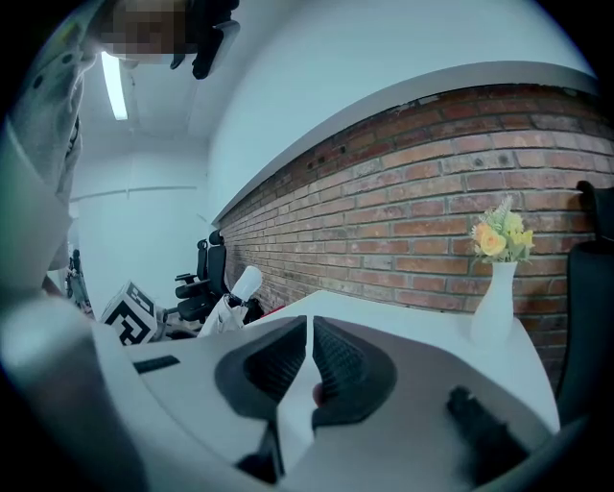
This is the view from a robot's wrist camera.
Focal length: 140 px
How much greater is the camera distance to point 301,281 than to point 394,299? 374 mm
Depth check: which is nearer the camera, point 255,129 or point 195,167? point 255,129
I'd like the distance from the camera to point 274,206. 952 mm
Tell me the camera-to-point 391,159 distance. 410 mm
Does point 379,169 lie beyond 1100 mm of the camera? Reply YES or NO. NO
